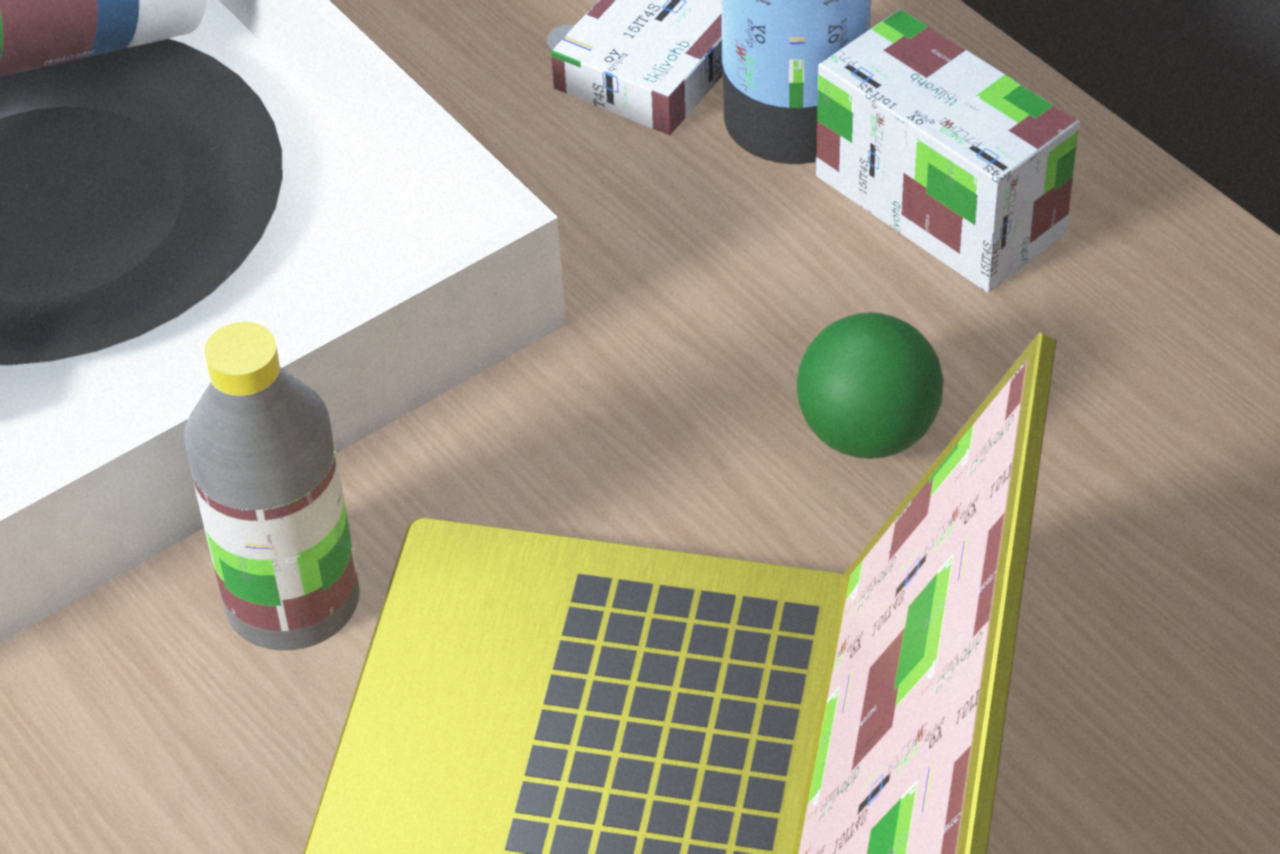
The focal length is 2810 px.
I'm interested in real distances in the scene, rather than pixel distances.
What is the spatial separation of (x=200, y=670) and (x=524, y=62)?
42.5 centimetres

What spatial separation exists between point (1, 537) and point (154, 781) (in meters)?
0.13

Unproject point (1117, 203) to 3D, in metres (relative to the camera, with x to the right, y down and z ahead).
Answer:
(0.244, -0.114, 1.438)

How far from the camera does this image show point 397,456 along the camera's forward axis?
4.406 ft

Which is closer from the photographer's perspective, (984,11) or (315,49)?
(315,49)

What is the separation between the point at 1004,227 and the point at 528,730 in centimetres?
35.6

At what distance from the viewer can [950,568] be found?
44.08 inches

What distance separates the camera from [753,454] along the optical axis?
133.6 centimetres

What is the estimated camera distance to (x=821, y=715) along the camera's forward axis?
1.22 m

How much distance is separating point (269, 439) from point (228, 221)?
0.928ft

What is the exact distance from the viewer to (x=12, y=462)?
1345 mm

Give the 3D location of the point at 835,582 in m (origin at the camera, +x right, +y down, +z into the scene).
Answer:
(0.088, 0.070, 1.269)

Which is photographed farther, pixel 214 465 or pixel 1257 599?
pixel 1257 599

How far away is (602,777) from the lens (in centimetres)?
120.3

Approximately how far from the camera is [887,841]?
1059 mm

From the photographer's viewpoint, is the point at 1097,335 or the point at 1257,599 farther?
the point at 1097,335

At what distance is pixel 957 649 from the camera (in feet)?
3.51

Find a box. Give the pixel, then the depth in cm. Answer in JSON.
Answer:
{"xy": [945, 149], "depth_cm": 135.9}
